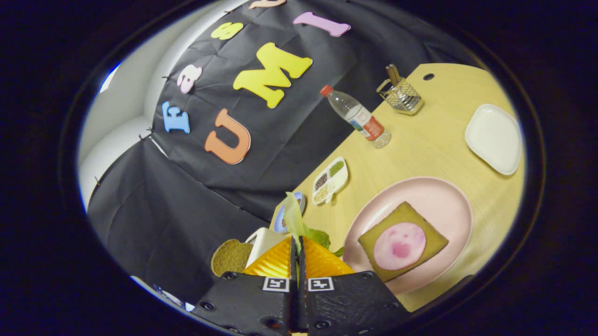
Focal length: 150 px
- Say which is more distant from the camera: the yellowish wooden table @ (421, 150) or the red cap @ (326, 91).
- The red cap, I'd say.
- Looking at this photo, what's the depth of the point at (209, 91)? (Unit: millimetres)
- 639 millimetres from the camera.
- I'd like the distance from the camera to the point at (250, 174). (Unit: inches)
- Approximately 34.3 inches.
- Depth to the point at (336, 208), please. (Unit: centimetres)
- Depth: 39.2 centimetres.
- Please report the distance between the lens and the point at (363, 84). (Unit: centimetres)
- About 57.5 centimetres.
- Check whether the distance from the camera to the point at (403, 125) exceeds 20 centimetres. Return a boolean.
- true
